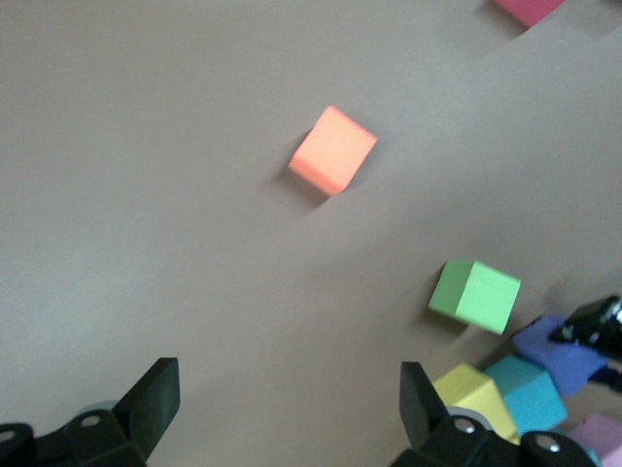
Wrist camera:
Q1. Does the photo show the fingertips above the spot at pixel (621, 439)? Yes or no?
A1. yes

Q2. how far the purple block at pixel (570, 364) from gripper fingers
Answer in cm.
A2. 40.0 centimeters

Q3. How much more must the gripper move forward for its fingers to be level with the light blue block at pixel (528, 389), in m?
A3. 0.233 meters

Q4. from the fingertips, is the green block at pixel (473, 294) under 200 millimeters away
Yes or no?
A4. no

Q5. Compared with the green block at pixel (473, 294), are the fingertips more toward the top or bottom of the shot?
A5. bottom

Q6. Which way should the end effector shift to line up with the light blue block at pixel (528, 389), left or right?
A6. right

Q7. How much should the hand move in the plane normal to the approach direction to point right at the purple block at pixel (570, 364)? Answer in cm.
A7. right: 29.8 centimeters and down: 10.1 centimeters

